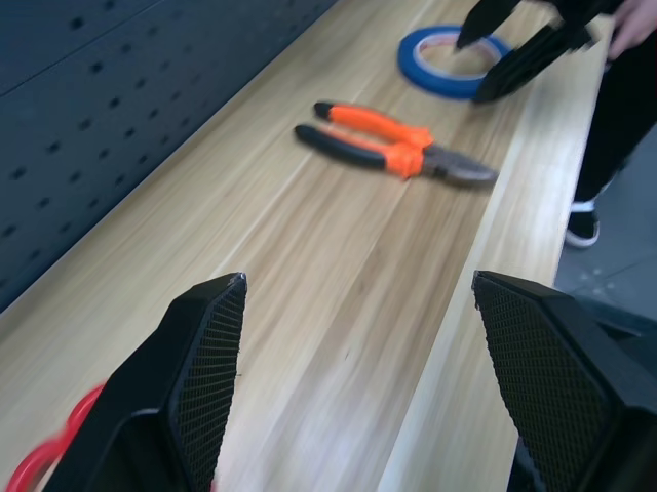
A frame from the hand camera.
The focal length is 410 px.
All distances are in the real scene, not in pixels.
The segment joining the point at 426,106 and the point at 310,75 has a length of 4.5 inches.
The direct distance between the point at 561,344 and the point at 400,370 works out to 6.7 inches.
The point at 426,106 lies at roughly 14.1 inches from the camera.
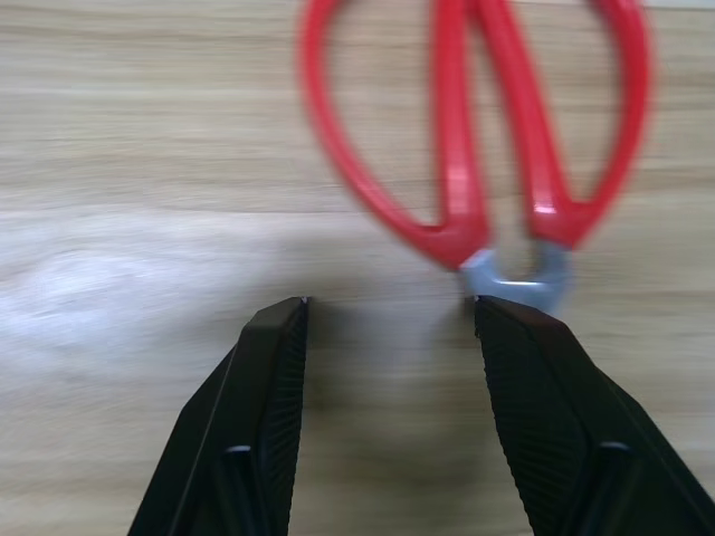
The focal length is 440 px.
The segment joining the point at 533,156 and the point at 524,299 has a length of 1.3 inches.
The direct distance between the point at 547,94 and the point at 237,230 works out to 3.5 inches.
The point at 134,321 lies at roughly 4.1 inches from the camera.
